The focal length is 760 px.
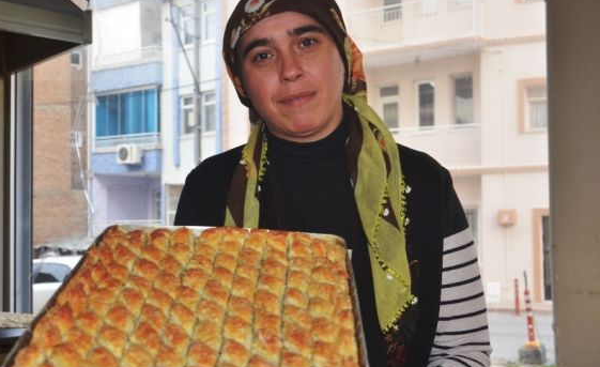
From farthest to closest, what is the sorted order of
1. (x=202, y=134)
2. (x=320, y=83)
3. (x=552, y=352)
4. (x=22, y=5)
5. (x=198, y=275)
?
(x=202, y=134), (x=552, y=352), (x=22, y=5), (x=320, y=83), (x=198, y=275)

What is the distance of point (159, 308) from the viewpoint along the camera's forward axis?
991mm

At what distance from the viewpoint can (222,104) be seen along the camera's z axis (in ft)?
11.6

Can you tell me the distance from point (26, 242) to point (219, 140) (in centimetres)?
136

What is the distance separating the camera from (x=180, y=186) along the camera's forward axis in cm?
372

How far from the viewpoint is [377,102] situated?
322 cm

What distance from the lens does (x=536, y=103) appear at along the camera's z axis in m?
2.88

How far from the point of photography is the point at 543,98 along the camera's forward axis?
284cm

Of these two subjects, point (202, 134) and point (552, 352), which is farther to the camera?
point (202, 134)

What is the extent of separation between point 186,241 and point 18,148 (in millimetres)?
3255

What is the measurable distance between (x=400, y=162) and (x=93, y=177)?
9.63ft

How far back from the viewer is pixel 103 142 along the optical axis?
3.95 meters

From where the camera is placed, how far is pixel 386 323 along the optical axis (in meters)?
1.22

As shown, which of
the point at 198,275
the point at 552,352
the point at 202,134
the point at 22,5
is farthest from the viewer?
the point at 202,134

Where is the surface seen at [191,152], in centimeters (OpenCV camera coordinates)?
(-52, -15, 366)

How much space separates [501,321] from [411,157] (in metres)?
1.92

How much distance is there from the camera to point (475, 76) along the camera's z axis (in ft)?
10.2

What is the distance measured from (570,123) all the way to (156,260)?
5.90 feet

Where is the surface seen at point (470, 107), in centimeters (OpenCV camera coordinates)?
(70, -31, 312)

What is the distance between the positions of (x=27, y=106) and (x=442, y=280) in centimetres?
339

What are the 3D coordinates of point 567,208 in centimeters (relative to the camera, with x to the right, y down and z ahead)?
(88, 8, 250)

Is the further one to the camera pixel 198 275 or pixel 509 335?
pixel 509 335

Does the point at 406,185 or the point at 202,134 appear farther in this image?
the point at 202,134
